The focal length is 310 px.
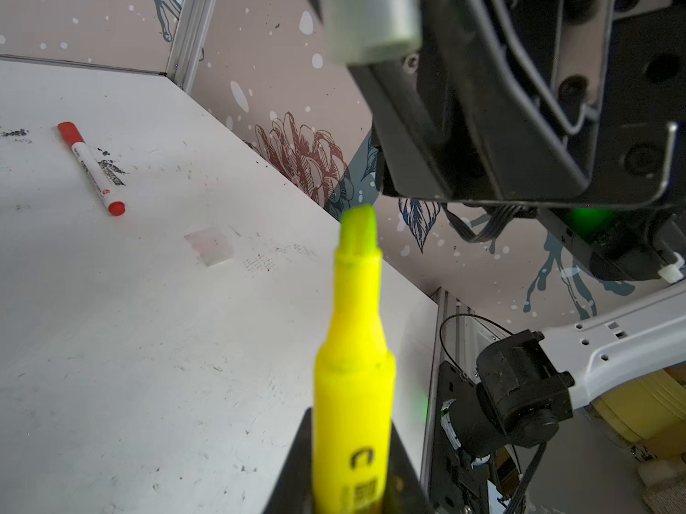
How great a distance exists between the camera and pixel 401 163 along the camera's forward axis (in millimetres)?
92

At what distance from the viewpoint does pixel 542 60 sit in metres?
0.08

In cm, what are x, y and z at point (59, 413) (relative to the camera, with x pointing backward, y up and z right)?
(-21.5, -9.8, -19.1)

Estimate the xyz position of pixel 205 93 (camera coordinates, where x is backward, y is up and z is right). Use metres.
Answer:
(-0.688, 0.346, -0.310)

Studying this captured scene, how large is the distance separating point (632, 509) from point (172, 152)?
2.886ft

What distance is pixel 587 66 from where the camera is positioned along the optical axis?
76 millimetres

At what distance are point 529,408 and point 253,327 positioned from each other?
28.6 centimetres

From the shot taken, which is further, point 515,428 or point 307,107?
point 307,107

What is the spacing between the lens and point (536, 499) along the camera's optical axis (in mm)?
401

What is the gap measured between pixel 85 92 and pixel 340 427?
1.980ft

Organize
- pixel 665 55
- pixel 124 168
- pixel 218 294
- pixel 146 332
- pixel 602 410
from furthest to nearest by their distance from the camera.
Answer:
pixel 602 410 → pixel 124 168 → pixel 218 294 → pixel 146 332 → pixel 665 55

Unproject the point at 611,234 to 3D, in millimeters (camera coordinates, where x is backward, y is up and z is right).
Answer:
(-175, 12, 151)

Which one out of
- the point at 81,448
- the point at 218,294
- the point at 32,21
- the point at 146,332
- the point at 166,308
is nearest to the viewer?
the point at 81,448

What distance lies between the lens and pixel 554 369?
1.007 feet

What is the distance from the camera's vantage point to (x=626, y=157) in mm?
79

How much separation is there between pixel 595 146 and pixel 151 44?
77.7cm

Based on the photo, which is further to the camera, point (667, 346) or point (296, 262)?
point (296, 262)

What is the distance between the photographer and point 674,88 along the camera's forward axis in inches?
3.14

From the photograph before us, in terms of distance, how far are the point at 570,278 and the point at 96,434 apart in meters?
0.70

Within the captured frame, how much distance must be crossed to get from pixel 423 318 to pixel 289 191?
33.0 centimetres

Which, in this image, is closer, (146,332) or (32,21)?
(146,332)

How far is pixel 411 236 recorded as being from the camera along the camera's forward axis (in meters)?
0.65

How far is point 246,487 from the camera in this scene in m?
0.25
